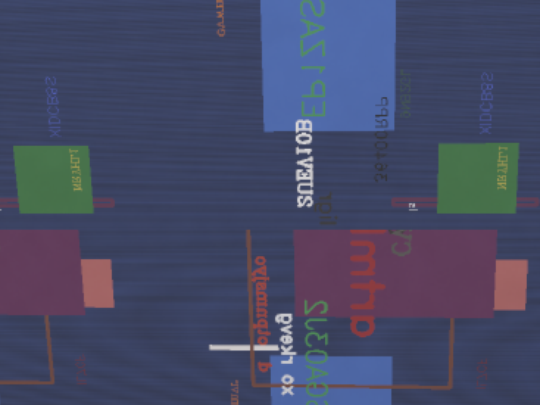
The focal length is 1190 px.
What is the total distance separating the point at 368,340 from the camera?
44.2 cm

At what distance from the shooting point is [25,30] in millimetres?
413

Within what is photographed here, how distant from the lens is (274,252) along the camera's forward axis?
43.3 centimetres

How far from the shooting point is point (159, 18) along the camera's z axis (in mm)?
408

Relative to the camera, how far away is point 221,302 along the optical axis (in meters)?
0.441

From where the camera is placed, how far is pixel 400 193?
0.423m

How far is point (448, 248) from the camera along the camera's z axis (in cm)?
42.8

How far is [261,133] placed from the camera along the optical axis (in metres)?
0.419
